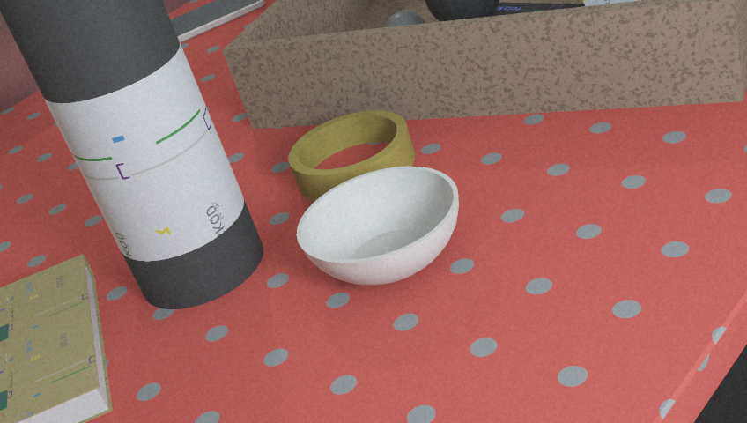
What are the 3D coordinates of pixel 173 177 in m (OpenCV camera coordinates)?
(-0.121, -0.021, 0.599)

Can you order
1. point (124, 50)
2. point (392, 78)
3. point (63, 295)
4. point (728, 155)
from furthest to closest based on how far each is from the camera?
point (392, 78), point (63, 295), point (728, 155), point (124, 50)

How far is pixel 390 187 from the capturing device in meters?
0.649

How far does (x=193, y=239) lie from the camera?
0.620 metres

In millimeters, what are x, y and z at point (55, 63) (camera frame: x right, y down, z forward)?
(-179, -83, 556)

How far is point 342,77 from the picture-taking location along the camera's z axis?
30.82 inches

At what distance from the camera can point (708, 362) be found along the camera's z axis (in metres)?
0.485

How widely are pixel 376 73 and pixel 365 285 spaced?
9.14 inches

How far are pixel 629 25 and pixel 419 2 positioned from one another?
1.170 feet

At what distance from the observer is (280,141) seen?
81.5 centimetres

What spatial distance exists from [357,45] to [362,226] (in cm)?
17.8

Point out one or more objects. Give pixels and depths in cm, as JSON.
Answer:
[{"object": "bowl", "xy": [380, 225], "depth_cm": 64.8}]

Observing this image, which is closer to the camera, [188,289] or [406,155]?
[188,289]

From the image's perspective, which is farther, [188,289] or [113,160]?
[188,289]

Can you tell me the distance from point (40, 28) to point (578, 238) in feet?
1.084

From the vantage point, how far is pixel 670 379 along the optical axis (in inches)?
18.63

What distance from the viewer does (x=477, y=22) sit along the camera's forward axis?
2.336 feet

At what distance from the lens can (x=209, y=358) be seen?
1.940ft
